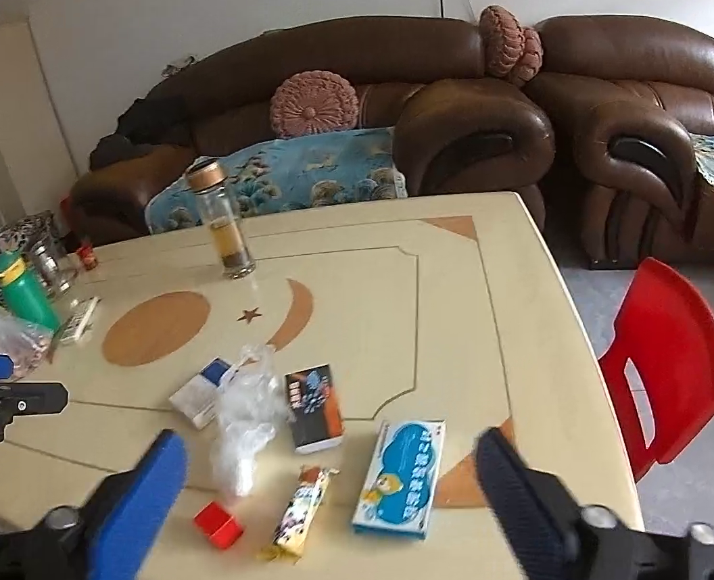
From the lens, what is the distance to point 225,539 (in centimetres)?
30.0

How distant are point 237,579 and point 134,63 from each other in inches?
100.43

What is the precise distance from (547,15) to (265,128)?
4.779 ft

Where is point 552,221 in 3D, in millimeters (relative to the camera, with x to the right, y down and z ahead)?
(814, -294, 1580)

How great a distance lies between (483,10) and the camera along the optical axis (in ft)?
5.178

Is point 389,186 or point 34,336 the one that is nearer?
point 34,336

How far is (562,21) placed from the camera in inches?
55.28

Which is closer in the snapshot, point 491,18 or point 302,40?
point 491,18

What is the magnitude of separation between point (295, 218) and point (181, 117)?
130.3 centimetres

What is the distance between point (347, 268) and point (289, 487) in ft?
1.266

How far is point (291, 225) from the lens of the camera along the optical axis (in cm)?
85.1

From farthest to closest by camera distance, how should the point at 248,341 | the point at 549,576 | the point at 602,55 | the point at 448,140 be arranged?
the point at 602,55 → the point at 448,140 → the point at 248,341 → the point at 549,576

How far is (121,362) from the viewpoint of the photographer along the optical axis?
22.04 inches

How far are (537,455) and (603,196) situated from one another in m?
1.122

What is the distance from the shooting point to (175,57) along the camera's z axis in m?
1.871

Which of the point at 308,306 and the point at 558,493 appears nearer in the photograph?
the point at 558,493

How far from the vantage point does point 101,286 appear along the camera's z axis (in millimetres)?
807

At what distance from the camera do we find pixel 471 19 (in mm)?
1614

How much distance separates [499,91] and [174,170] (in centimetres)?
133.0

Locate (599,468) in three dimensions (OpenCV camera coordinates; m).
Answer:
(0.228, 0.158, 0.311)

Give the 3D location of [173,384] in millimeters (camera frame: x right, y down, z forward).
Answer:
(-242, 124, 502)

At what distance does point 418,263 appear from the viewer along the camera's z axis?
64.7 centimetres

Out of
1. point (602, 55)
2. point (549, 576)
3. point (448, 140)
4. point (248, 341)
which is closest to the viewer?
point (549, 576)
